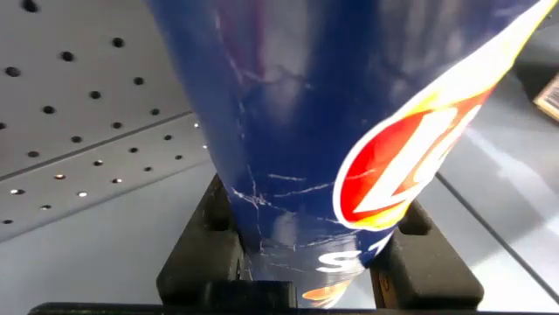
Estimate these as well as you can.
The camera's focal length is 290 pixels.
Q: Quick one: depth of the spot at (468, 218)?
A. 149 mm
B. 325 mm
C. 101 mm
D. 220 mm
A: D.
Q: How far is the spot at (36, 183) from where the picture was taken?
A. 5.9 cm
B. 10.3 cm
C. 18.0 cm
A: C.
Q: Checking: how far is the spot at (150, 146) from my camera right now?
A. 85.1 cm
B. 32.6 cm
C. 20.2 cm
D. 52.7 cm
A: C.
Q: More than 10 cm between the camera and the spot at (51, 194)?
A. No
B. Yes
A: B.
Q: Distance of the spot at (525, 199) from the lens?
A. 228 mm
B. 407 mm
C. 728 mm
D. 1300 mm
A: A.
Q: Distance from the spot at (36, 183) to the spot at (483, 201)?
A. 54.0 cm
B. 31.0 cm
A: B.
